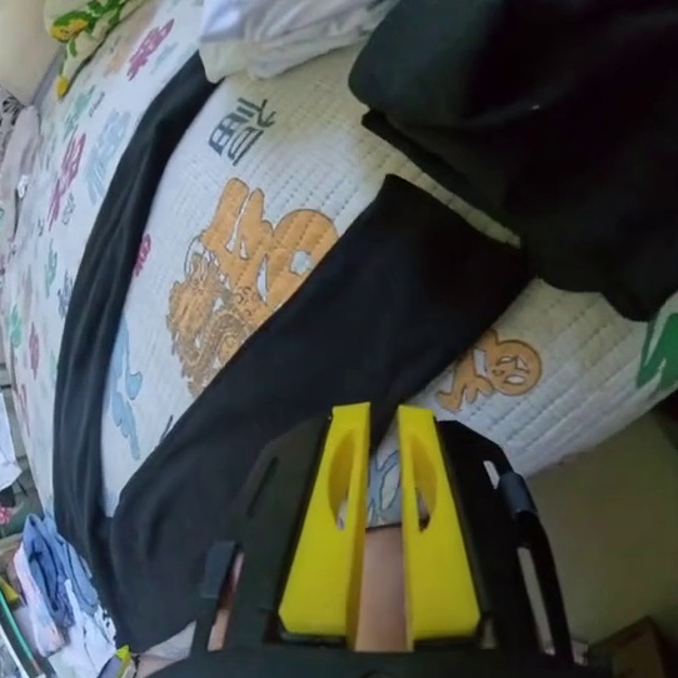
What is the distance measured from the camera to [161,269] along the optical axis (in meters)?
0.279

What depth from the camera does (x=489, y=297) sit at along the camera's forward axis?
142 mm

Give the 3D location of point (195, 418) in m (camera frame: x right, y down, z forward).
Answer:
(-0.102, 0.052, 0.234)

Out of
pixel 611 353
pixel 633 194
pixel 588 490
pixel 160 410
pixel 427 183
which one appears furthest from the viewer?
pixel 588 490

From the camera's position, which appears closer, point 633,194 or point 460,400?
point 633,194

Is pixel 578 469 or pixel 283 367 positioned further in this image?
pixel 578 469

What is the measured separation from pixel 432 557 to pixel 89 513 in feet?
1.666

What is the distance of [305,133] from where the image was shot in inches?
8.25

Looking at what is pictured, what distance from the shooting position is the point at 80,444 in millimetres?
368

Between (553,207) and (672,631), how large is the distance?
2.547ft

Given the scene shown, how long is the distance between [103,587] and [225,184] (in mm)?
558

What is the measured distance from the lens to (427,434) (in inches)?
3.84

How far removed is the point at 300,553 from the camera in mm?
64

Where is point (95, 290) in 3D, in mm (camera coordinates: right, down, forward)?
(-258, -62, 333)

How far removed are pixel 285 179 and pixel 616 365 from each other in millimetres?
209

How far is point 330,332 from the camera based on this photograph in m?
0.184

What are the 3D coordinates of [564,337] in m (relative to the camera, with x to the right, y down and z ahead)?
(0.098, -0.005, 0.134)

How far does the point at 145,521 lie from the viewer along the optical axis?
284 mm

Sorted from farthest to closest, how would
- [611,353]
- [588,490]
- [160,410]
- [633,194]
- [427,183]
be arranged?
[588,490] > [160,410] > [427,183] > [611,353] > [633,194]

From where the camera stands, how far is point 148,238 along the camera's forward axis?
0.295 m

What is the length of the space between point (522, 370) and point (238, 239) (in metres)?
0.188

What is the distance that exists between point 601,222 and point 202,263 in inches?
9.46

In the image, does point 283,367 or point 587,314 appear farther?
point 283,367
